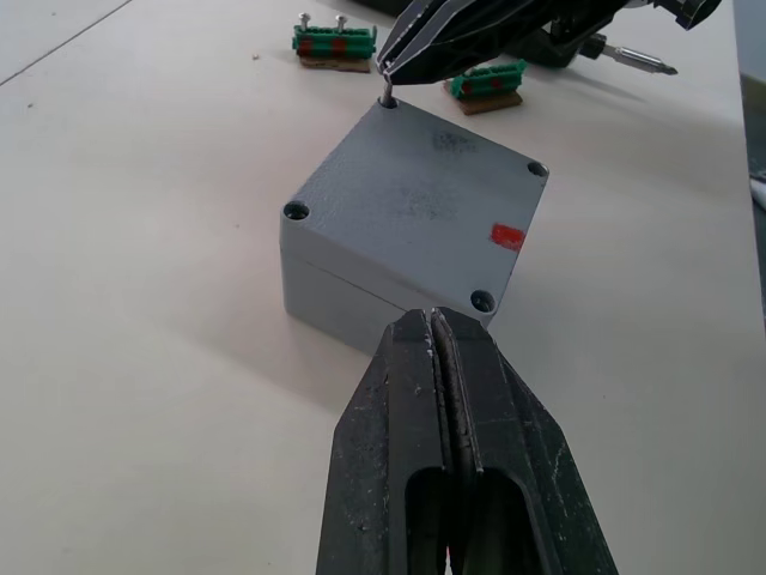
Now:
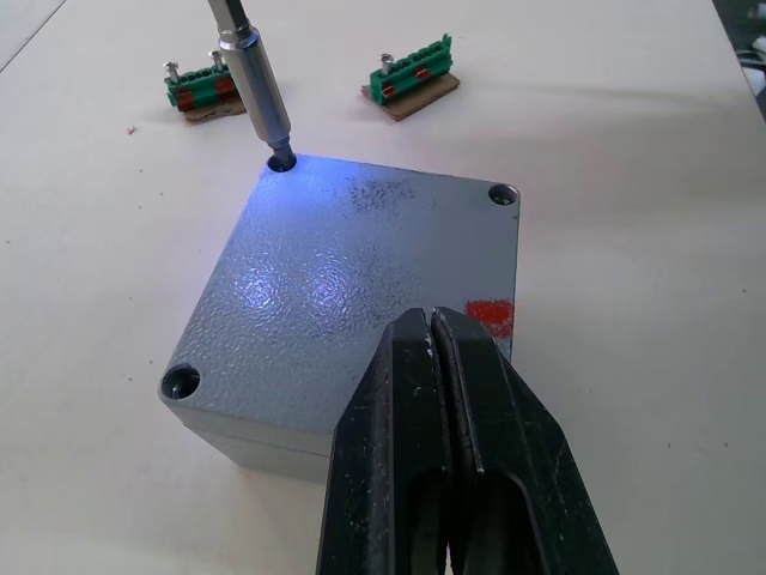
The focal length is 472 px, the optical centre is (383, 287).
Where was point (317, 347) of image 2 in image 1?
[390, 218]
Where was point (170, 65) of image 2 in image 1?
[304, 15]
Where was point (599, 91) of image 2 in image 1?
[631, 141]
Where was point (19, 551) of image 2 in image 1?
[124, 314]
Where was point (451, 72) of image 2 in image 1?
[518, 91]
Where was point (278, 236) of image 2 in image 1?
[376, 147]
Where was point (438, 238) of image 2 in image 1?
[485, 182]
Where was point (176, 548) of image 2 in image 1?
[233, 346]
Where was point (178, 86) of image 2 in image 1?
[304, 34]
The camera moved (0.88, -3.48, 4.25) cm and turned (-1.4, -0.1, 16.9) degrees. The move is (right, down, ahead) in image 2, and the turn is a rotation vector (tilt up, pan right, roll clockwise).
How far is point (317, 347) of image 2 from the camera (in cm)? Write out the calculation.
Match in image 1: (390, 218)
Lens distortion: small
With the camera's turn undone = (390, 218) rotated by (1.4, 0.1, -16.9) degrees = (369, 207)
Disparity in y = 207 − 347 = -140 px
Pixels from centre = 207 − 287 = -80 px
Depth = (focal length × move down − pixels from centre × move ahead) ÷ disparity = (472 × (-3.48) − (-80) × 4.25) ÷ (-140) = (-1642.56 − (-340)) ÷ (-140) = -1302.56 ÷ (-140) = 9.3 cm
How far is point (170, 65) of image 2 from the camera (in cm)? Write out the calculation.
Match in image 1: (304, 15)
Lens distortion: small
With the camera's turn undone = (304, 15) rotated by (1.4, 0.1, -16.9) degrees = (225, 35)
Disparity in x = 225 − 170 = 55 px
Pixels from centre = 225 − 383 = -158 px
Depth = (focal length × move right − pixels from centre × move ahead) ÷ disparity = (472 × 0.88 − (-158) × 4.25) ÷ 55 = (415.36 − (-671.5)) ÷ 55 = 1086.86 ÷ 55 = 19.8 cm
